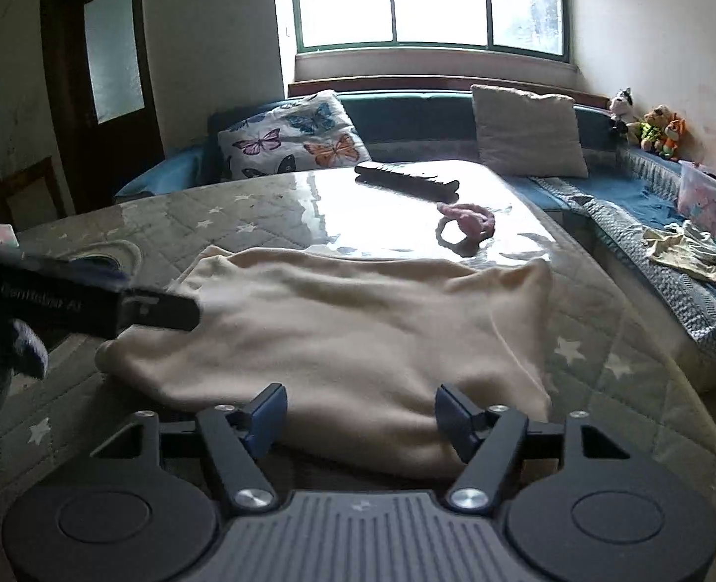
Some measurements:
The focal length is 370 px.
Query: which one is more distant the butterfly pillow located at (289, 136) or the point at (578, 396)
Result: butterfly pillow located at (289, 136)
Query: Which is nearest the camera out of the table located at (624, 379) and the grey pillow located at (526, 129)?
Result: table
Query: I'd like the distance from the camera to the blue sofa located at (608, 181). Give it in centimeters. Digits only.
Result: 151.2
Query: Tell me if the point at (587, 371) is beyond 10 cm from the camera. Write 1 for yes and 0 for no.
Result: 1
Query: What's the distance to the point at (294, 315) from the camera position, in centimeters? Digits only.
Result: 22.7
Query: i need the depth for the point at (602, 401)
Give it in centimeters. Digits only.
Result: 17.4
